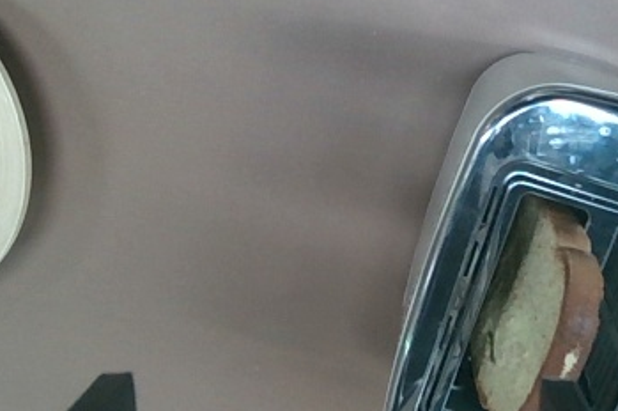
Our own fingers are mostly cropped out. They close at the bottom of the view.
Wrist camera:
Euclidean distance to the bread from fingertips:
0.185 metres
